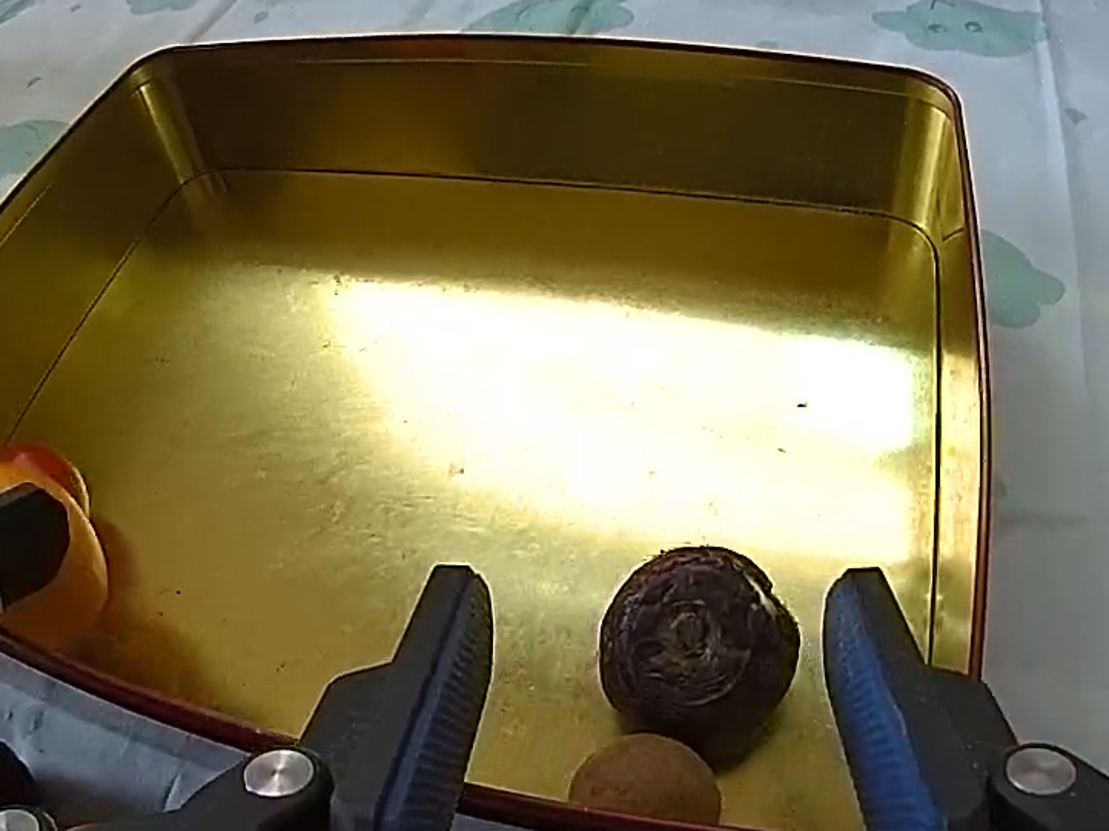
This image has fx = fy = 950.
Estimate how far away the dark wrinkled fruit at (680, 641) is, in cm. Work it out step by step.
Real size: about 3.5 cm
Edge pixels: (605, 610), (790, 688)
Apparent size = sqrt((790 - 605)^2 + (688 - 610)^2) = 201 px
Depth = focal length * real size / apparent size = 950 * 3.5 / 201 = 16.5 cm
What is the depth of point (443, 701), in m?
0.091
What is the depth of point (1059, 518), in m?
0.189
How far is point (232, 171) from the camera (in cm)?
27.8
